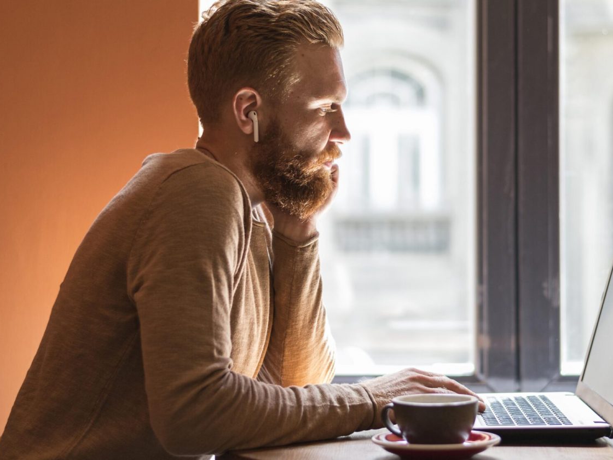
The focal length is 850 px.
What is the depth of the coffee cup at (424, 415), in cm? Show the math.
Edges: (380, 415), (477, 415)
True size ≈ 11.3 cm
Apparent size = 477 − 380 = 97 px
Depth = focal length × true size / apparent size = 850 × 11.3 / 97 = 99.0 cm
